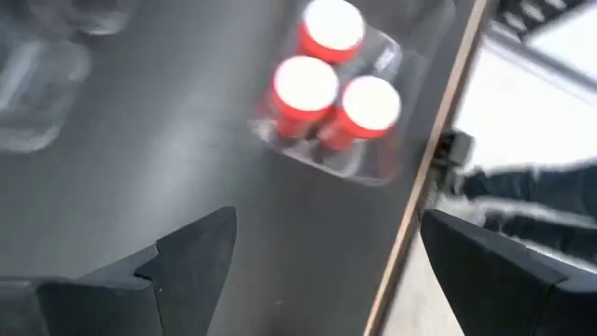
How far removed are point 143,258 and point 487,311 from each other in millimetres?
84

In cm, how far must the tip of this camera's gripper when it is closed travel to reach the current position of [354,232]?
33.0

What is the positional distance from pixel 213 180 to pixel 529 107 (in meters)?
1.514

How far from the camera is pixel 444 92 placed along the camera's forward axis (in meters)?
0.461

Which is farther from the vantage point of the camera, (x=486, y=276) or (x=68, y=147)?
(x=68, y=147)

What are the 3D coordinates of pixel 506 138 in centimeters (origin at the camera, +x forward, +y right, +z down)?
(131.8, 90.6, -14.2)

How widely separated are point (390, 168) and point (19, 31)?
0.507m

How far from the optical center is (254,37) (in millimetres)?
414

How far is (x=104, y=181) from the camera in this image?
37.4cm

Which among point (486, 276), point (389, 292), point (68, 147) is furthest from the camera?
point (389, 292)

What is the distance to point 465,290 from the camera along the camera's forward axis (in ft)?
0.270

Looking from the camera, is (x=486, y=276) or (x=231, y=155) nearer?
(x=486, y=276)

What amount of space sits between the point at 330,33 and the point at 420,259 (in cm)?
33.5

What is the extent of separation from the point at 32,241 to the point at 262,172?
0.287m

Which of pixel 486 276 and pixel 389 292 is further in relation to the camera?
pixel 389 292

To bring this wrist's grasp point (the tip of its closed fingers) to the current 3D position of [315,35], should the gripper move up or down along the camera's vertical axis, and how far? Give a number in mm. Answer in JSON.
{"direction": "up", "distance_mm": 153}

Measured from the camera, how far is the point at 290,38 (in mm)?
423

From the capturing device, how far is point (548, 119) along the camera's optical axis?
4.464ft

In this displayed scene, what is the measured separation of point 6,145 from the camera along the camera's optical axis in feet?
1.173

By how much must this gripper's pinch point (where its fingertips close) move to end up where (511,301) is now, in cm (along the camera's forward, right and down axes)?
(-4.3, 3.7, 1.0)

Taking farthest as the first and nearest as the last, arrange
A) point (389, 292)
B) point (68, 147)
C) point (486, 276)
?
1. point (389, 292)
2. point (68, 147)
3. point (486, 276)

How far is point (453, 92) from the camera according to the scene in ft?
1.526

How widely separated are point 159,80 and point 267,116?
0.481 ft

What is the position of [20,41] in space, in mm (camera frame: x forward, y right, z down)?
(364, -341, -157)

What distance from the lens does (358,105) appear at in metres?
0.300

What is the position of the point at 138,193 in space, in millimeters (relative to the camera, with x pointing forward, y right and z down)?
(380, -206, 29)

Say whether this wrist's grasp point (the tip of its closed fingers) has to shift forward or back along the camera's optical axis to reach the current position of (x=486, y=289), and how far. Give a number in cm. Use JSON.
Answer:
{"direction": "back", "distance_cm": 3.5}
